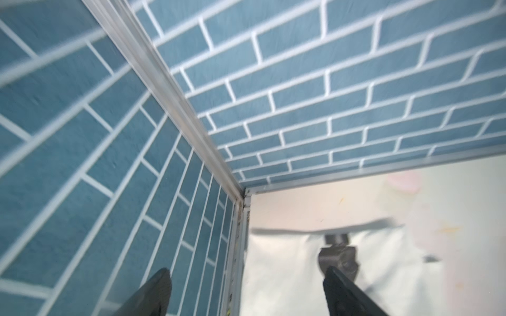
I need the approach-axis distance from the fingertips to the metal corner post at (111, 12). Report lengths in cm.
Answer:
Looks like 23.8 centimetres.
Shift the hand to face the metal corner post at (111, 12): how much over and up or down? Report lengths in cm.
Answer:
Move the gripper 17.3 centimetres left and 15.9 centimetres up.
